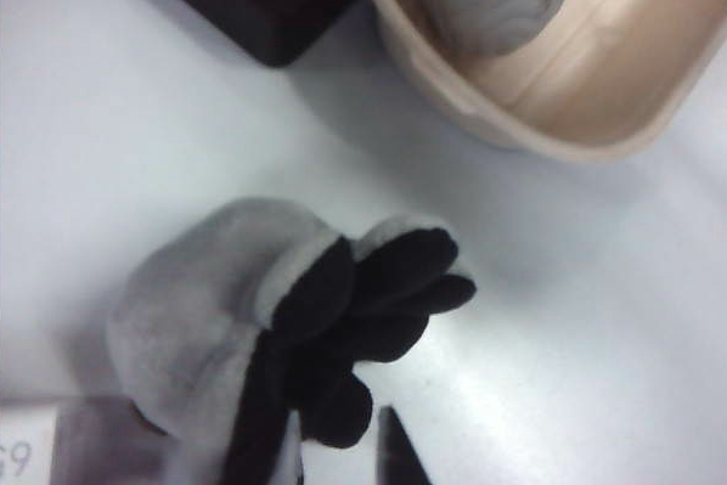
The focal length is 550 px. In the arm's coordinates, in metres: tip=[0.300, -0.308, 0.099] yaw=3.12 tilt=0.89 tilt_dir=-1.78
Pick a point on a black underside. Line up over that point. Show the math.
Black underside: at (356, 327)
Spot straight below the gripper: (318, 412)
Offset right in the picture ≈ 0.009 m
Offset up in the picture ≈ 0.019 m
Picture right, in the arm's axes = (cos(yaw), sin(yaw)) = (cos(3.12), sin(3.12)) = (-1.000, 0.022)
Picture up, in the arm's axes = (-sin(yaw), cos(yaw)) = (-0.022, -1.000)
Move = offset right × picture right + offset up × picture up = 0.009 × (-1.000, 0.022) + 0.019 × (-0.022, -1.000) = (-0.009, -0.019) m
Target = tip + move = (0.300, -0.308) + (-0.009, -0.019) = (0.291, -0.327) m
Length of the move = √((-0.009)² + (-0.019)²) = 0.021 m
Lined up before moving (within 0.02 m)? 0.021 ≥ 0.02, so no
